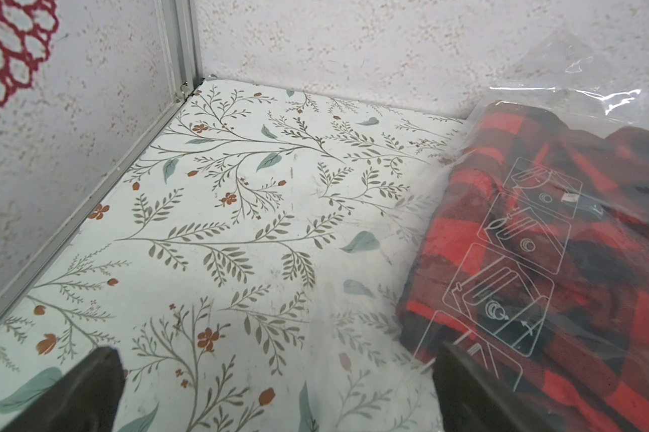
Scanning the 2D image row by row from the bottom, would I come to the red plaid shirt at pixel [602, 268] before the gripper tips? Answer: No
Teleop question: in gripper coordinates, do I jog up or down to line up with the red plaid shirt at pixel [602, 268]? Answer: Down
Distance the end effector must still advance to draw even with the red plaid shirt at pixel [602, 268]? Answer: 0.102 m
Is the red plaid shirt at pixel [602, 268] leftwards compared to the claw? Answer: No
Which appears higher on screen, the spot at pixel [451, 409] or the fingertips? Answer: The fingertips
